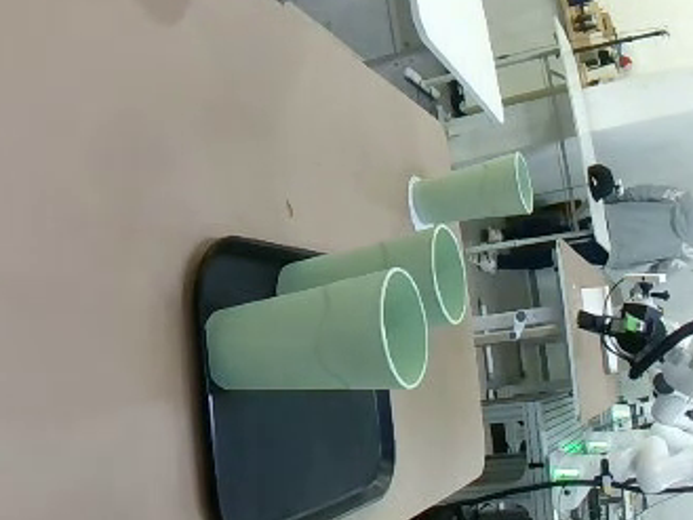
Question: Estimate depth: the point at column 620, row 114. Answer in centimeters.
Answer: 397.8

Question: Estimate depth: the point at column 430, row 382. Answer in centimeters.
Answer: 104.2

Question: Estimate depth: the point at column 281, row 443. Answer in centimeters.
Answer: 66.3

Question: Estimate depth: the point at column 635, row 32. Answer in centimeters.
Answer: 464.4

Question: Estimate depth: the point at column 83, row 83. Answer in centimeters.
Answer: 50.2

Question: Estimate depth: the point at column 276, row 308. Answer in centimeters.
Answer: 56.1

